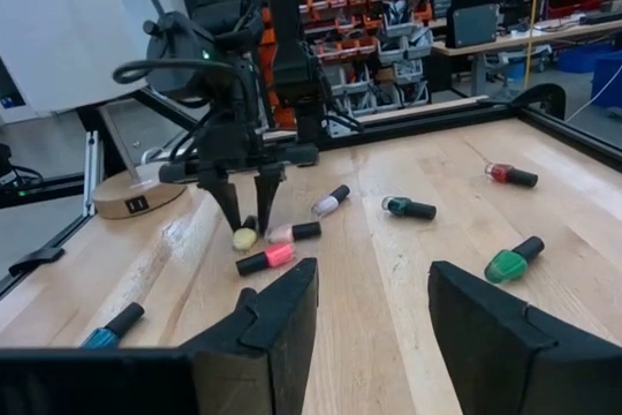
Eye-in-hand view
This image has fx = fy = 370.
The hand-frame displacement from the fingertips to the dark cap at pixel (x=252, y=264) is 9.3 centimetres to the left, 12.7 centimetres down and 23.5 centimetres forward.
